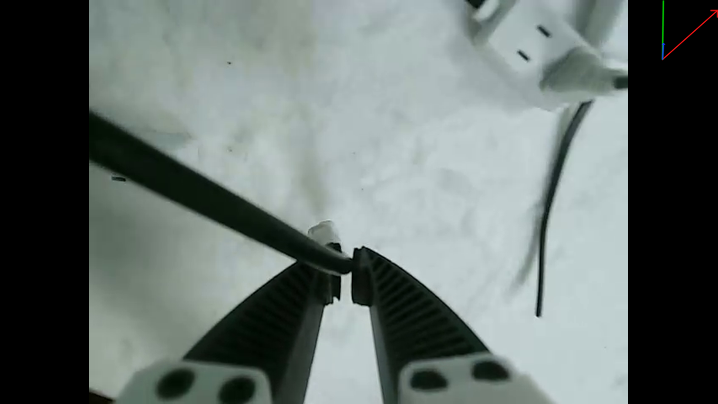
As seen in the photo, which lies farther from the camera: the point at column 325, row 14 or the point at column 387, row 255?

the point at column 387, row 255

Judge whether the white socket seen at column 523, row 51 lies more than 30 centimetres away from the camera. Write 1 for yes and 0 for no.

0

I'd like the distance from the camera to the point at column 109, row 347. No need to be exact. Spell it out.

twenty-six centimetres

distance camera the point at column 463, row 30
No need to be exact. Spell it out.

eighteen centimetres

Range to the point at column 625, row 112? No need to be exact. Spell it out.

nineteen centimetres

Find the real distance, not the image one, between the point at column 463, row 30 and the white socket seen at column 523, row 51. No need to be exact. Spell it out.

three centimetres

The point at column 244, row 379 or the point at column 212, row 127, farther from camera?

the point at column 212, row 127

